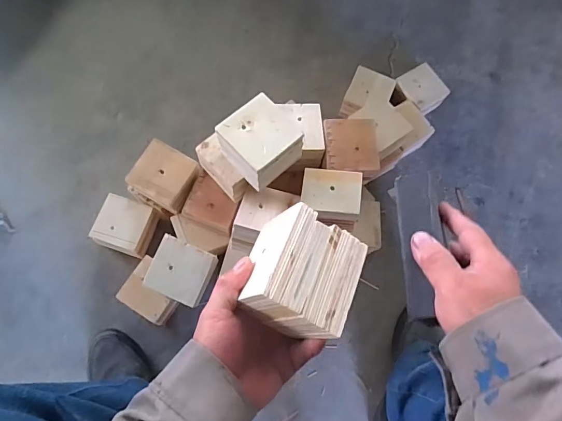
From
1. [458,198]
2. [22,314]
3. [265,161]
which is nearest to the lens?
[265,161]

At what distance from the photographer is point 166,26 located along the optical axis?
3.403 ft

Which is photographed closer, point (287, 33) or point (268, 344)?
point (268, 344)

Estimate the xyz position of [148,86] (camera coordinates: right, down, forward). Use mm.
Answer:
(-320, -300, 957)

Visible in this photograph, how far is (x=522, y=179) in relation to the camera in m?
0.899

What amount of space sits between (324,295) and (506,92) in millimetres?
895

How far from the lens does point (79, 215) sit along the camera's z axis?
0.854 meters

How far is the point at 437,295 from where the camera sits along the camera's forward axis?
0.343m

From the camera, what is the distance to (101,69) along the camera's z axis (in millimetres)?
965

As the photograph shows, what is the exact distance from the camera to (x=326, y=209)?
0.612 metres

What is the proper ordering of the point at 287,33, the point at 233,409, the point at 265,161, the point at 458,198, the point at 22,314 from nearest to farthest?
the point at 233,409
the point at 265,161
the point at 22,314
the point at 458,198
the point at 287,33

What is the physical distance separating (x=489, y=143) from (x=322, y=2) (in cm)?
55.0

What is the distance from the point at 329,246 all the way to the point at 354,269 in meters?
0.032

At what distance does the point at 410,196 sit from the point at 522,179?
65.5 centimetres

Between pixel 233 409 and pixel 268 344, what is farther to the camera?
pixel 268 344

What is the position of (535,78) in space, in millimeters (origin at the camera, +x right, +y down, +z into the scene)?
(639, -332, 995)

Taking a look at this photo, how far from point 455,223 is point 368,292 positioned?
437mm

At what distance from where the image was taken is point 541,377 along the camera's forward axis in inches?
11.10

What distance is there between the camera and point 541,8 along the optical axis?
1055 millimetres

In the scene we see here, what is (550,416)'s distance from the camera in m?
0.268

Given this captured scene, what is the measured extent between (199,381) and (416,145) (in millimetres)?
706

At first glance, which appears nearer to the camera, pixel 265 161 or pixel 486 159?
pixel 265 161

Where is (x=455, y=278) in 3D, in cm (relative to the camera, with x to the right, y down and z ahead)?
(14.7, 5.8, 33.4)
